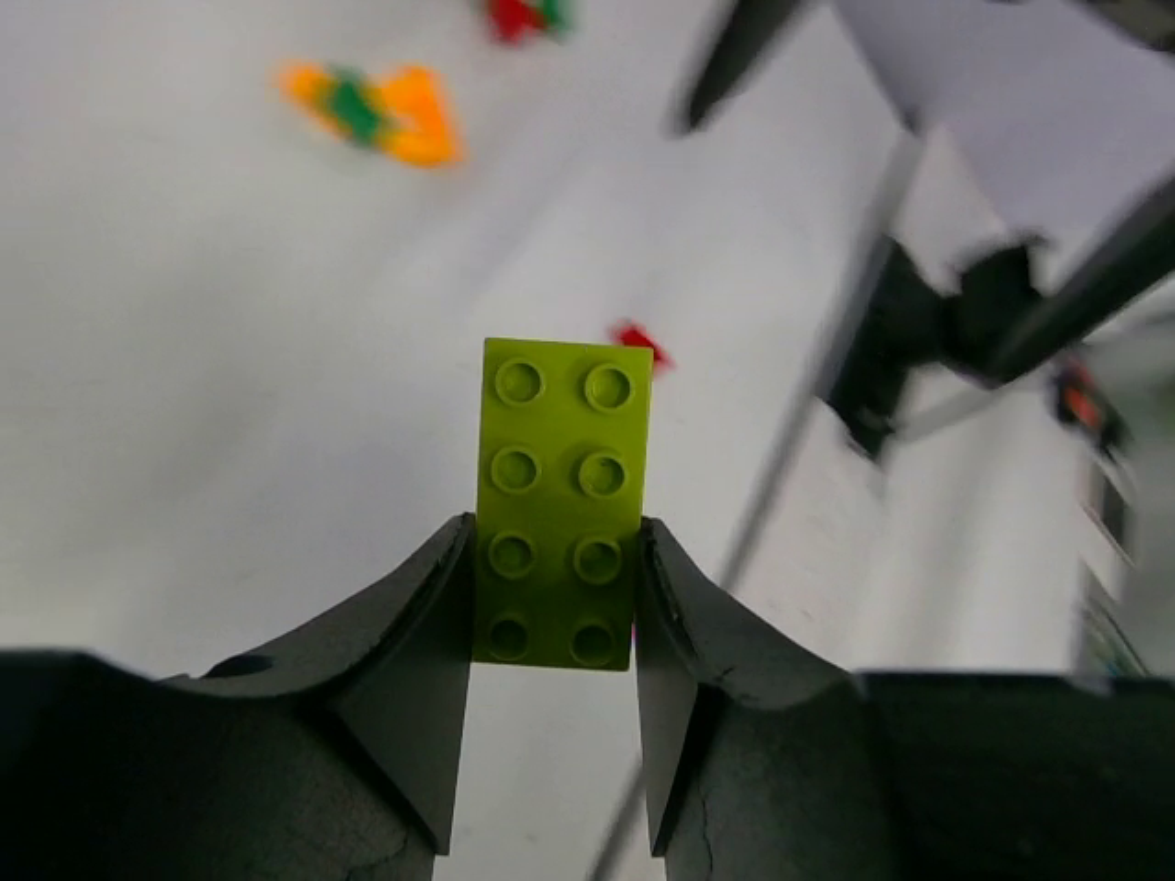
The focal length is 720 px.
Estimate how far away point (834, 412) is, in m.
0.550
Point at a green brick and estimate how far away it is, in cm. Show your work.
Location: (564, 404)
Endpoints: (549, 664), (569, 344)
Span in pixels = sqrt((569 - 549)^2 + (664 - 344)^2) = 321 px
Actual span ≈ 6.0 cm
Depth = focal length * actual span / span in pixels = 720 * 6.0 / 321 = 13.5 cm
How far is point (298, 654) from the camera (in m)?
0.078
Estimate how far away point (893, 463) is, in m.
0.610
